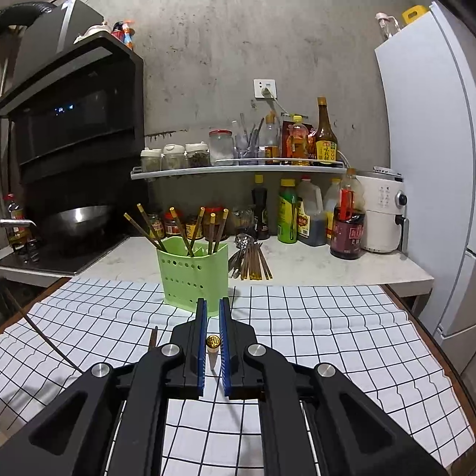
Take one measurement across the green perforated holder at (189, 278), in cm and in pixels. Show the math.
Real size ~ 13.9 cm
Edges: (161, 276), (227, 276)
Size in pixels = 227 - 161 = 66 px
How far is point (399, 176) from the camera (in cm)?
54.3
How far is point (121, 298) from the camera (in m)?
0.507
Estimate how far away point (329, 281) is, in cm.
53.2
